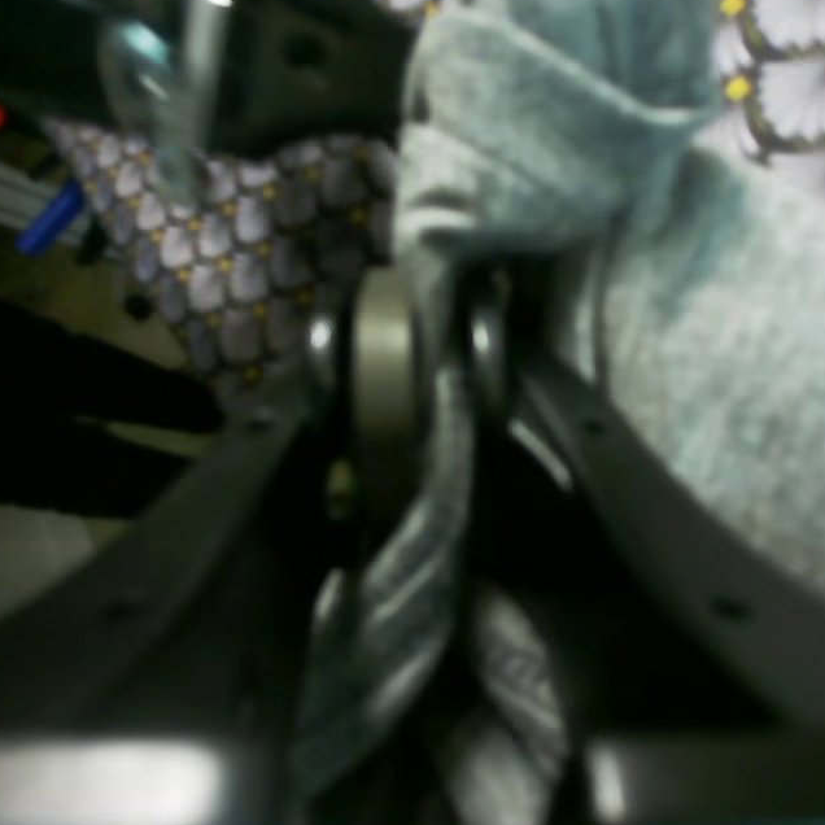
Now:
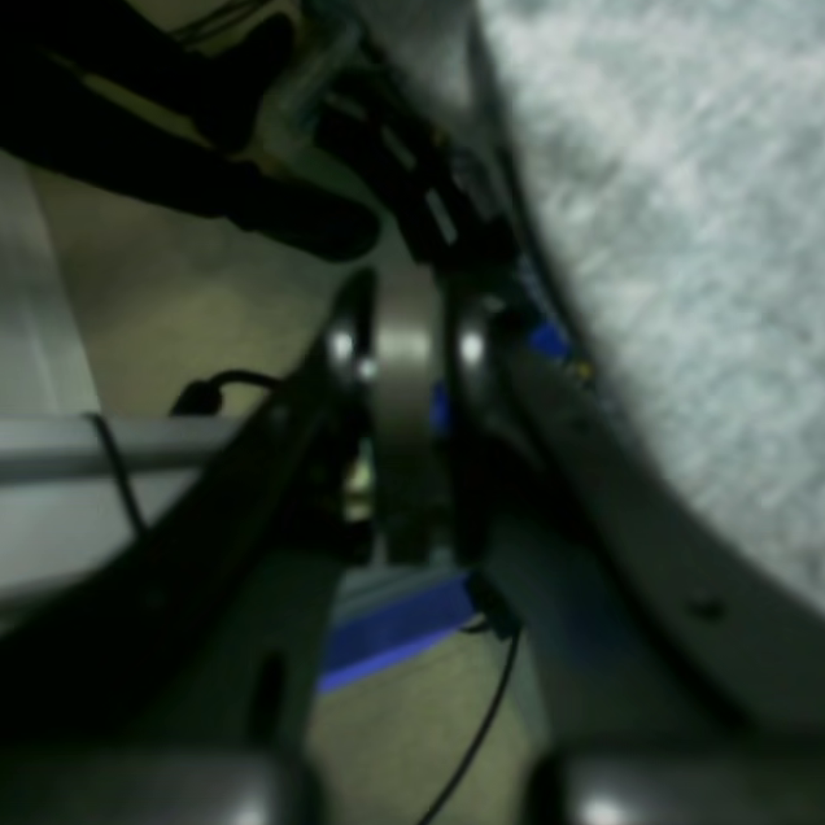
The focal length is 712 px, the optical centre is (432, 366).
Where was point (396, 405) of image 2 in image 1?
moved
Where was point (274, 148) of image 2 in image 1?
hidden
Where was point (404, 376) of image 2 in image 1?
moved
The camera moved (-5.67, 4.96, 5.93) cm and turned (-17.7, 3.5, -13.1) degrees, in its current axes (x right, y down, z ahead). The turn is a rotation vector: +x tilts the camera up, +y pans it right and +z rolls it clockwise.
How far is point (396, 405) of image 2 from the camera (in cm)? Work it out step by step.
Same point in image 1: it moved, so can't triangulate
Estimated depth: about 9.6 cm
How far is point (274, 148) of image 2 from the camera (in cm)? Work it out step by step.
Same point in image 1: hidden, so can't triangulate
Estimated depth: about 111.2 cm
